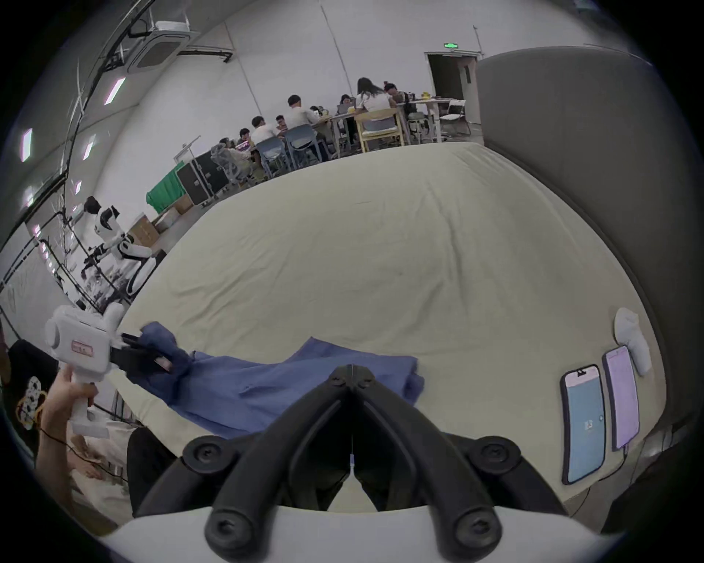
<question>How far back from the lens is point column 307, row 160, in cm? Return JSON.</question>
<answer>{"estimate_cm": 315.0}</answer>
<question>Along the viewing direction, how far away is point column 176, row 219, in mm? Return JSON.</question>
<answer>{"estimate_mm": 5384}</answer>
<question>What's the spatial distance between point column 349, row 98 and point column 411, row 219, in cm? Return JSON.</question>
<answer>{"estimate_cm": 457.3}</answer>
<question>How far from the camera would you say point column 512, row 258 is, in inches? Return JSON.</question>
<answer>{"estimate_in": 12.7}</answer>
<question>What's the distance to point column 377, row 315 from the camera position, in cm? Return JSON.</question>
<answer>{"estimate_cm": 32.7}</answer>
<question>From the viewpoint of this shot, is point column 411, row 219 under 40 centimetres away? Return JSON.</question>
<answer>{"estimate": false}</answer>
